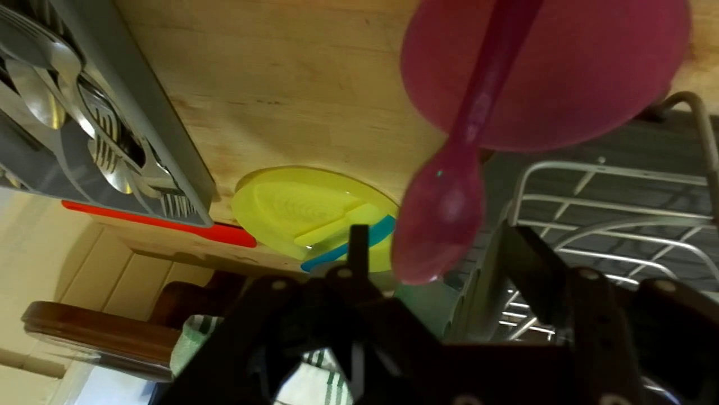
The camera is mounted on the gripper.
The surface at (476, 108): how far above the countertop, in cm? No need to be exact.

approx. 9 cm

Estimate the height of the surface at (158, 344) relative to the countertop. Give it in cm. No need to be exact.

approx. 14 cm

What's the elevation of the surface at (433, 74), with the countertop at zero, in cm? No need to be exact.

approx. 8 cm

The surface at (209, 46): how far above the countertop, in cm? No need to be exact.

approx. 0 cm

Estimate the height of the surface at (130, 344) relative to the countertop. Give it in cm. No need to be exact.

approx. 15 cm

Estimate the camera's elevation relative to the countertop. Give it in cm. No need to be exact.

approx. 19 cm

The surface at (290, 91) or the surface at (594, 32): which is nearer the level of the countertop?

the surface at (290, 91)

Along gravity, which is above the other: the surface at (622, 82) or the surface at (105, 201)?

the surface at (622, 82)

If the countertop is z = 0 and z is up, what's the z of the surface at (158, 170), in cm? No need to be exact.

approx. 4 cm

